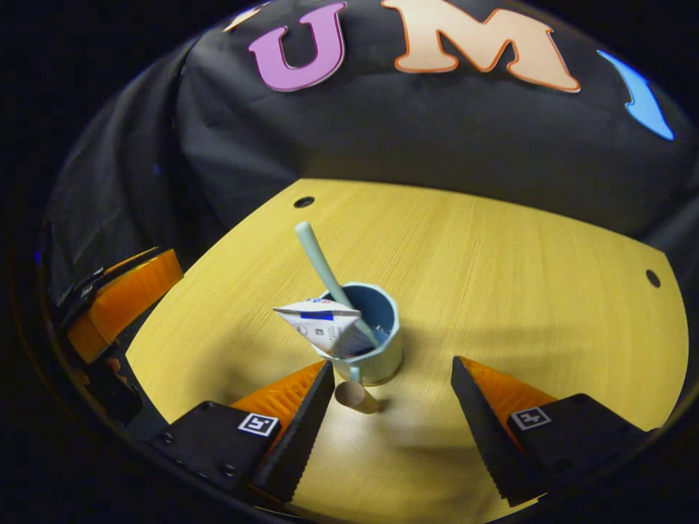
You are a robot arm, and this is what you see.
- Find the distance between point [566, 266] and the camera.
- 258 millimetres
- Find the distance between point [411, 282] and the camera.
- 322 millimetres
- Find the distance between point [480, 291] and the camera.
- 279 millimetres
